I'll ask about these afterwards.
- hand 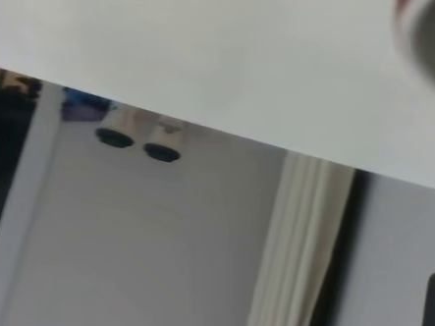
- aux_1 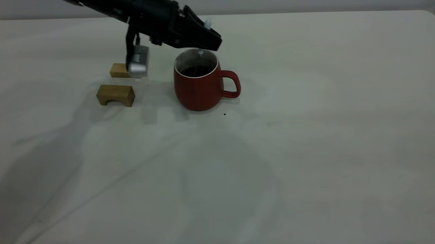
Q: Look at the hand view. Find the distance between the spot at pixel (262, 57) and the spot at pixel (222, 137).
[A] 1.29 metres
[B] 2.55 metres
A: A
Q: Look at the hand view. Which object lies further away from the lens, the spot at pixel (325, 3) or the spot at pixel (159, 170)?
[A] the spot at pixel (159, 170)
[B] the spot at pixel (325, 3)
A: A
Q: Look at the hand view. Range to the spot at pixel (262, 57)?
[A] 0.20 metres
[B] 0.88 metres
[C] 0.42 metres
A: C
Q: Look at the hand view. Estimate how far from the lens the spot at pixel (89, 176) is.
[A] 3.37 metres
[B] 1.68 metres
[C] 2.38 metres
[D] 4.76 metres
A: B
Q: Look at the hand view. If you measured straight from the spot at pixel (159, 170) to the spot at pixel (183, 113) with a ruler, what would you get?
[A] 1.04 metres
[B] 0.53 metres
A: A
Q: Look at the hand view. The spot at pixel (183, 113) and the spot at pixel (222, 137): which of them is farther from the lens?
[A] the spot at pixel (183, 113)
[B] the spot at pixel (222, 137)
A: B
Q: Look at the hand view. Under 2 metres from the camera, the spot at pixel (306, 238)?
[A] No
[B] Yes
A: B
